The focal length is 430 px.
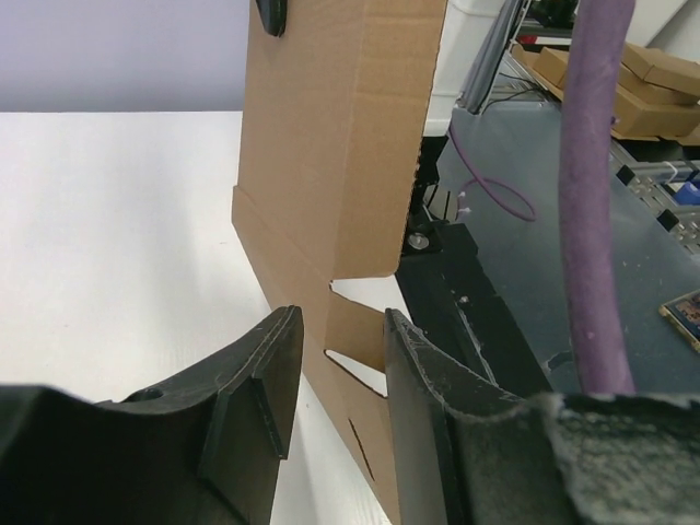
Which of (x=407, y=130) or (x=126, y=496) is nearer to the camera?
(x=126, y=496)

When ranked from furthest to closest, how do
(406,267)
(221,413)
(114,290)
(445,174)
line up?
(445,174), (406,267), (114,290), (221,413)

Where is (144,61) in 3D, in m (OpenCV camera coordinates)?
(-0.332, -0.324, 0.671)

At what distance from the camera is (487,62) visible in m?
0.752

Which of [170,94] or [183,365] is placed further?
[170,94]

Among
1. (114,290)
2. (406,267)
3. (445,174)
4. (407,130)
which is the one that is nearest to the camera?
(407,130)

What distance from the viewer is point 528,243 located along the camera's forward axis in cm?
64.7

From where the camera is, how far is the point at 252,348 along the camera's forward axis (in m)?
0.101

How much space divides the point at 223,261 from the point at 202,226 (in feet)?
0.219

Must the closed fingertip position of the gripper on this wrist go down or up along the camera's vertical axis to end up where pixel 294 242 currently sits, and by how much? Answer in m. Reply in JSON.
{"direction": "up", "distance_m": 0.028}

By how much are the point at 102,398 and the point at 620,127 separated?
104.7 cm

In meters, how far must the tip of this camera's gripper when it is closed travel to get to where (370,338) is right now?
0.024

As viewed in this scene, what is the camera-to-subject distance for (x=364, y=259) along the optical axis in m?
0.160

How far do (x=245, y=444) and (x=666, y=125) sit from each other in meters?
1.154

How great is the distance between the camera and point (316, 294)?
186 millimetres

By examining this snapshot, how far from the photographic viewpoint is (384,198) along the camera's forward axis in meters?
0.150

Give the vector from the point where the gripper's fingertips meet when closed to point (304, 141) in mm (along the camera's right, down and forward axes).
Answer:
(-18, -73, 43)

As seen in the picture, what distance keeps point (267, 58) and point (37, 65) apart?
23.72 inches

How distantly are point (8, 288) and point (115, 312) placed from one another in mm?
121

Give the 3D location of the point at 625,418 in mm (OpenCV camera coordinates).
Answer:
(21, 12, 33)

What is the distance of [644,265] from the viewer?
0.665 meters

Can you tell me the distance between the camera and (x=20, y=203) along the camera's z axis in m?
0.538

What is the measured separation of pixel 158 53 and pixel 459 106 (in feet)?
1.809

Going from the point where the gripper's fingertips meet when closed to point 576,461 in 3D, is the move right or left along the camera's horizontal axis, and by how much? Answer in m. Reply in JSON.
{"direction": "right", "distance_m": 0.021}

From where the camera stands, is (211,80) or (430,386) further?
(211,80)

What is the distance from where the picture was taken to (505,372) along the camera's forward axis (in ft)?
1.645

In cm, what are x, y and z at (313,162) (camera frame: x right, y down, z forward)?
(-1.8, -4.5, 18.3)
